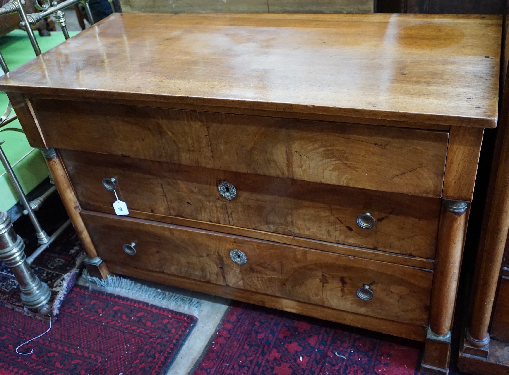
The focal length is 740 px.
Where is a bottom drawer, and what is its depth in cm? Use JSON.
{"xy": [265, 267], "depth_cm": 205.7}
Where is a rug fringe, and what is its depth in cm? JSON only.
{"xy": [142, 293], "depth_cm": 233.5}
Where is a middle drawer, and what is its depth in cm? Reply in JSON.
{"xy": [261, 203], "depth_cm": 192.9}
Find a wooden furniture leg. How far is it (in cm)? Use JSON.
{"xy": [74, 212], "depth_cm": 219.4}
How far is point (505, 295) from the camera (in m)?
1.869
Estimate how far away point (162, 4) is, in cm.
226.9
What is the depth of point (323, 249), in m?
1.940
